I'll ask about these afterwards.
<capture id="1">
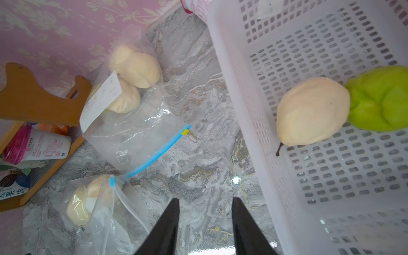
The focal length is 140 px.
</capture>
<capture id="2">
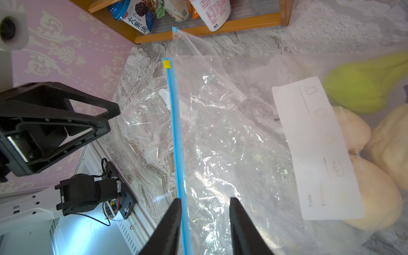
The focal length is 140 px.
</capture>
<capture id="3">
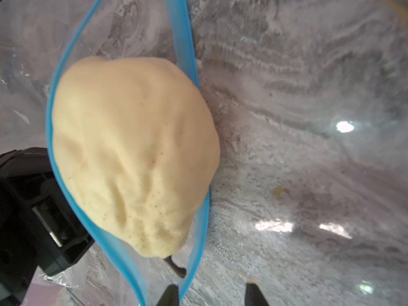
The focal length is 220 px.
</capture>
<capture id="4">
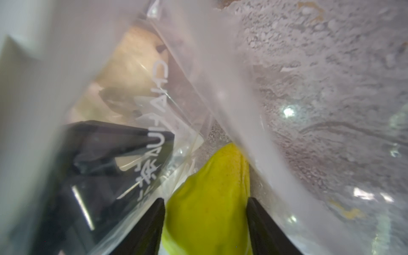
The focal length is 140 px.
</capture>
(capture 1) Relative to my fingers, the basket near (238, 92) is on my right.
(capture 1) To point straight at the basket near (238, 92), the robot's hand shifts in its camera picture up.
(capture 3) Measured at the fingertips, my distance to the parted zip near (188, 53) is 11.3 cm.
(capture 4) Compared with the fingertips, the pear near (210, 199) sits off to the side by 0.3 cm to the right.
